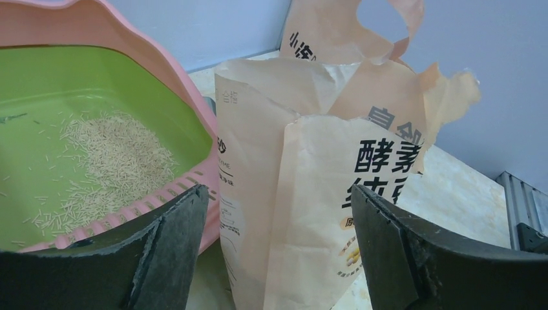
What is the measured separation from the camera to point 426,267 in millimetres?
72

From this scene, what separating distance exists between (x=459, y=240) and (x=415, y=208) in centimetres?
47.3

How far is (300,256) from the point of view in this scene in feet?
0.615

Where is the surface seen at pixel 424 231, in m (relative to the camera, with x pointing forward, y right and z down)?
(0.086, 0.045, 0.024)

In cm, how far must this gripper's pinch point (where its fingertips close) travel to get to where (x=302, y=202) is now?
2.6

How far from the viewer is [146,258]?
0.082m

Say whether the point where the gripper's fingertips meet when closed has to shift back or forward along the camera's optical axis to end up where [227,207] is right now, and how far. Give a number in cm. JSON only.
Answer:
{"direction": "forward", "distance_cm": 5.1}

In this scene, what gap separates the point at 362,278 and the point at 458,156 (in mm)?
594

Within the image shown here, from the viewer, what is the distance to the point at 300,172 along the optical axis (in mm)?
159

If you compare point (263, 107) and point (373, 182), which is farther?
point (373, 182)

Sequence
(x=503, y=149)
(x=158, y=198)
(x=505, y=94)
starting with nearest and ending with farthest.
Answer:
1. (x=158, y=198)
2. (x=505, y=94)
3. (x=503, y=149)

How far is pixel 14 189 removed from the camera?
30.2cm

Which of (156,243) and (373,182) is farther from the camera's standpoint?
(373,182)

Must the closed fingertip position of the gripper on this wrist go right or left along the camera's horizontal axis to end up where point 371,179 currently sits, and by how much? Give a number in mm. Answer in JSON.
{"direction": "right", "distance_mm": 60}

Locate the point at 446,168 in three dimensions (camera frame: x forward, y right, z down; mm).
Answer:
(652, 395, 32)

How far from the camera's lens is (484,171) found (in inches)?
29.86

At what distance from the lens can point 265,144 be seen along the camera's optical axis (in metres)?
0.159

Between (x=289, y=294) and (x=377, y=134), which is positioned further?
(x=289, y=294)

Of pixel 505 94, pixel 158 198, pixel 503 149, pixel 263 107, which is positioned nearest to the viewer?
pixel 263 107

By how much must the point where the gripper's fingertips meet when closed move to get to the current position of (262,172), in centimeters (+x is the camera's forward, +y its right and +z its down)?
(1.9, -1.0, -0.9)

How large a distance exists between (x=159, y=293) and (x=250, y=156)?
91mm

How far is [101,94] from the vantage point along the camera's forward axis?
44.5 centimetres

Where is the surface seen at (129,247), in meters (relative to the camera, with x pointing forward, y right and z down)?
(0.073, -0.039, 0.024)

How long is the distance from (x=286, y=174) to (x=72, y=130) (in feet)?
1.218

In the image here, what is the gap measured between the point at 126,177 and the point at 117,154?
0.139 feet

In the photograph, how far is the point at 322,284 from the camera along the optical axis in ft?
0.674

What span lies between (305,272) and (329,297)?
0.045 metres
